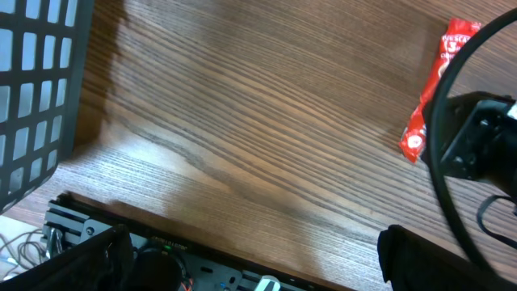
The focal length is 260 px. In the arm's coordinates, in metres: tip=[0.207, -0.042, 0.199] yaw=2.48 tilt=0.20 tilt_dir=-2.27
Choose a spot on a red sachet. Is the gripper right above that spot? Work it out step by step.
Red sachet: pixel (464, 28)
Going straight down, the gripper lands at: (257, 127)
Error right in the picture: about 0.213 m
Error up in the picture: about 0.107 m
Picture right, in the arm's axes = (cos(yaw), sin(yaw)) = (cos(2.48), sin(2.48)) = (-0.789, 0.614)
Picture up, in the arm's axes = (-sin(yaw), cos(yaw)) = (-0.614, -0.789)
Move = error right * picture right + error up * picture up = 0.213 * (-0.789, 0.614) + 0.107 * (-0.614, -0.789) = (-0.234, 0.046) m
Goal = tip + move = (0.207, -0.042) + (-0.234, 0.046) = (-0.027, 0.004) m
Length of the move = sqrt((-0.234)^2 + 0.046^2) = 0.238 m
Lined up (within 0.02 m)? 0.238 >= 0.02, so no
